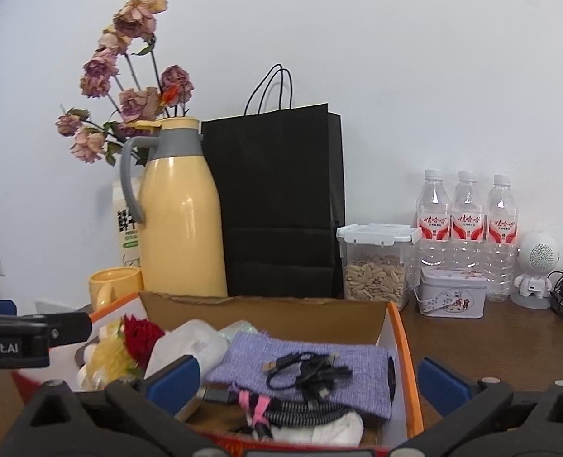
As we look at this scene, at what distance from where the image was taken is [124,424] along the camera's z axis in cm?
6.7

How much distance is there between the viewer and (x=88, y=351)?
253 mm

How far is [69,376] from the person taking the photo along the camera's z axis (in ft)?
0.866

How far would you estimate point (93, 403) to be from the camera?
2.83 inches

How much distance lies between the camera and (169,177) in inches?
18.53

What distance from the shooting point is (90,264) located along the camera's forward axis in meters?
0.912

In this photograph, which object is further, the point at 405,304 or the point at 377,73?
the point at 377,73

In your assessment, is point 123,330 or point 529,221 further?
point 529,221

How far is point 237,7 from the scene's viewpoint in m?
0.650

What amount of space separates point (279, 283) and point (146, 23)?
48.3cm

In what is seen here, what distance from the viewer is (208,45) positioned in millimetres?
685

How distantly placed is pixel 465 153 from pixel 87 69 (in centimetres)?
68.7

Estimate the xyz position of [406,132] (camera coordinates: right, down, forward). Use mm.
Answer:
(221, -181, 568)

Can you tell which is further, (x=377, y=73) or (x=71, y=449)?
(x=377, y=73)

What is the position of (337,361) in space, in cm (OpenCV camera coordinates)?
(4.5, 10.8, 25.7)

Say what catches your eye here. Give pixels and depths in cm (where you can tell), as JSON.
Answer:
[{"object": "big cardboard box", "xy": [382, 328]}, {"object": "purple pouch", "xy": [367, 387], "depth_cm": 21.9}]

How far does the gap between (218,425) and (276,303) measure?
182mm

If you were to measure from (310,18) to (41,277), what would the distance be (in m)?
1.221
